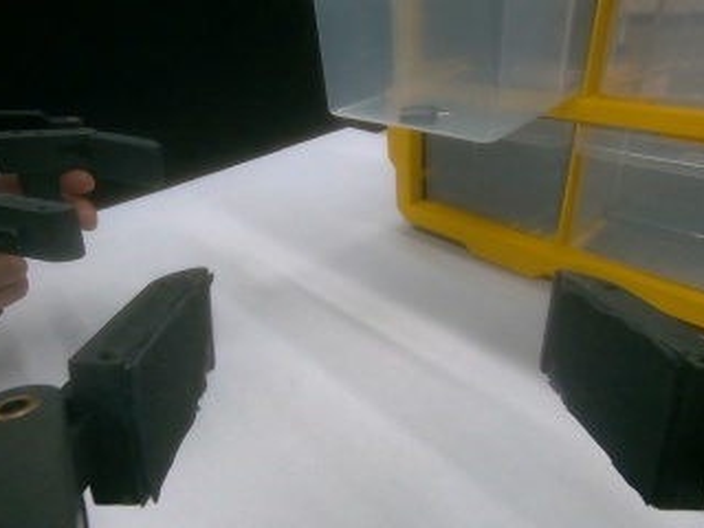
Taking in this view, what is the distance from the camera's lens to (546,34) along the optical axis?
0.224m

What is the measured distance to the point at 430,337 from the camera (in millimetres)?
289

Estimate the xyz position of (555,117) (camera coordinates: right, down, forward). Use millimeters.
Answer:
(118, -85, 281)

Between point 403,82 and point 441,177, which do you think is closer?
point 403,82

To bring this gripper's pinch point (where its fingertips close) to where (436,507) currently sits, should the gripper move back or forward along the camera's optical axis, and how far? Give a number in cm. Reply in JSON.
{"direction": "forward", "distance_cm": 8.8}

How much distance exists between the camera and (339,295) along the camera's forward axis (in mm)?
332

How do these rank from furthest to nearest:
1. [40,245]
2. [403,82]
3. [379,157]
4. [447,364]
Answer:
1. [379,157]
2. [447,364]
3. [403,82]
4. [40,245]

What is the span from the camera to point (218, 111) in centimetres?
64.3

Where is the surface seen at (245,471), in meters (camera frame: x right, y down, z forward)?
(-0.050, 0.097, 0.219)

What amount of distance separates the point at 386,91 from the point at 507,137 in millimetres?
101

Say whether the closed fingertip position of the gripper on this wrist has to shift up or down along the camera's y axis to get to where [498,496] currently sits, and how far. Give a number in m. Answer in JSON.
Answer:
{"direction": "down", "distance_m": 0.089}

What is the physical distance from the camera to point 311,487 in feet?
0.691

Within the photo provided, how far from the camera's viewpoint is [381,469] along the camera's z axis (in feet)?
0.708

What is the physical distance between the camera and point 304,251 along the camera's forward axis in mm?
389

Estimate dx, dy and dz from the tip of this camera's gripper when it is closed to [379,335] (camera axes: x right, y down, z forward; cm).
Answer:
(1.2, 3.5, 18.2)

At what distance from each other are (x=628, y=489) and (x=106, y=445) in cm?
21.4

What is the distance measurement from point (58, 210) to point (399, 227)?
278 mm

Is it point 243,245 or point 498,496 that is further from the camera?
point 243,245

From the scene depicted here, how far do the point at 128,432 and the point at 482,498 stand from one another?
180 millimetres

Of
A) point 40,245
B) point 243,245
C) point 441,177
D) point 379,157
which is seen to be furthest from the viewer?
point 379,157

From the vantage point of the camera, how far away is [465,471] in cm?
21.3

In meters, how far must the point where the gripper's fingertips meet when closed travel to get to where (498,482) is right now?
0.141

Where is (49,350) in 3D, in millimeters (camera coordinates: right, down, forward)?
(-197, 57, 301)

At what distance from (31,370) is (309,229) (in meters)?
0.231

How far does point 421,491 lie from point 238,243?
26.7cm

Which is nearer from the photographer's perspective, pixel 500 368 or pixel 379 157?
pixel 500 368

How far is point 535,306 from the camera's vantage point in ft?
1.008
